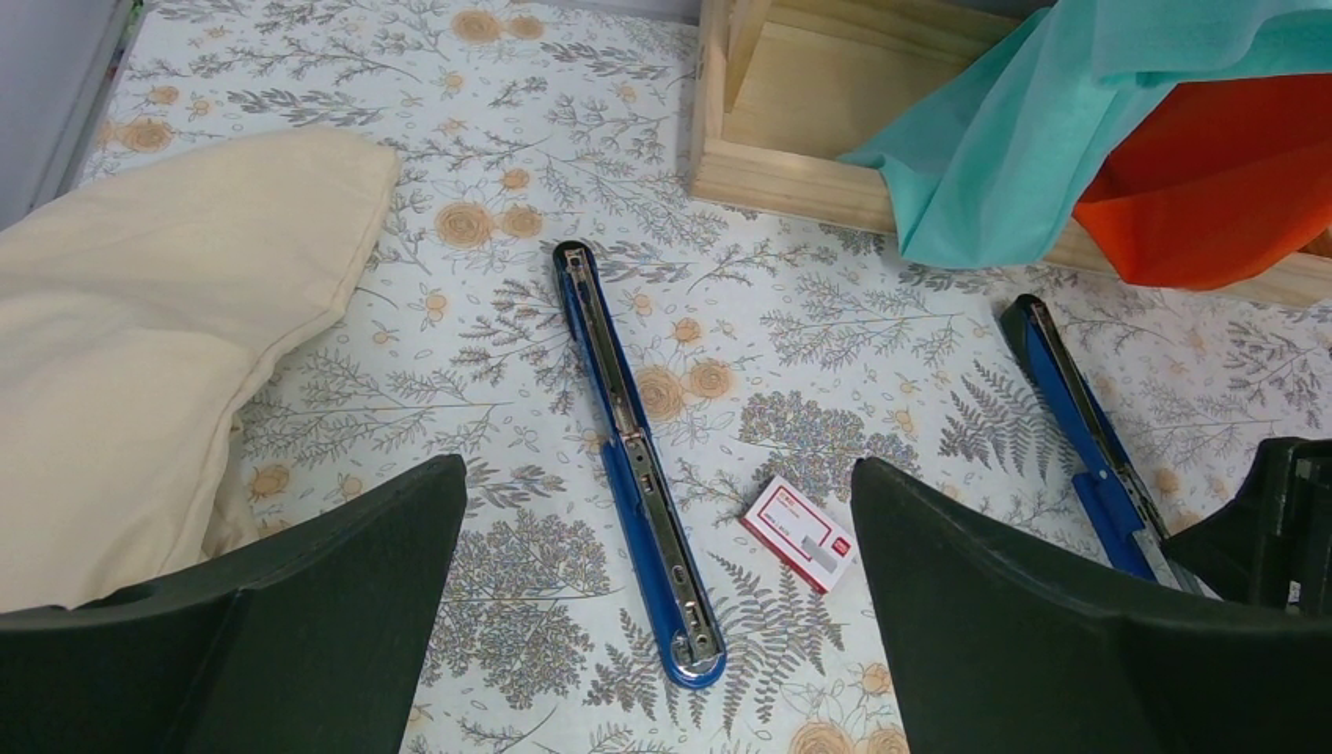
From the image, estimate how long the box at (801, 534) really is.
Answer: ~6.7 cm.
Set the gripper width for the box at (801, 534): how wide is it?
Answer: ~4.0 cm.
